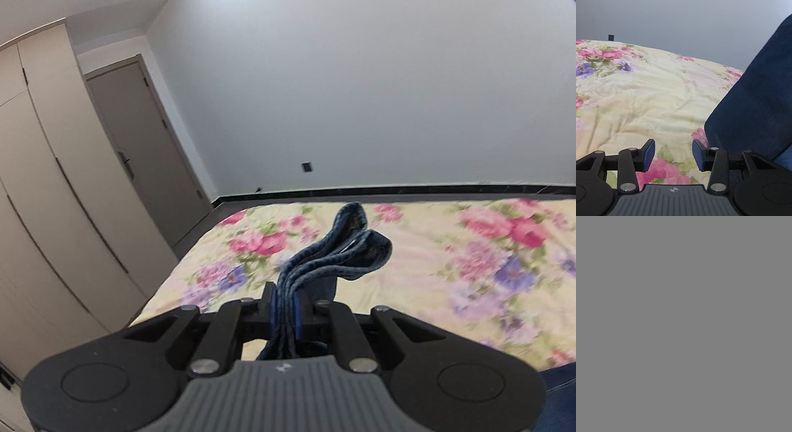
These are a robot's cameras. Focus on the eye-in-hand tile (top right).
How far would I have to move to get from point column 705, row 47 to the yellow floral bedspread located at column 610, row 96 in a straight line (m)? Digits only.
1.684
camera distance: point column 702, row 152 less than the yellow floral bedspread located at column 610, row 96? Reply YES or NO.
YES
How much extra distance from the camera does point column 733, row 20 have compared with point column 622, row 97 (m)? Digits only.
1.168
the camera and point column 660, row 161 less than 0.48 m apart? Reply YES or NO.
YES
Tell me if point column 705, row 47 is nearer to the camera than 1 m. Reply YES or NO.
NO
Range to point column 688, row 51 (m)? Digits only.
1.889
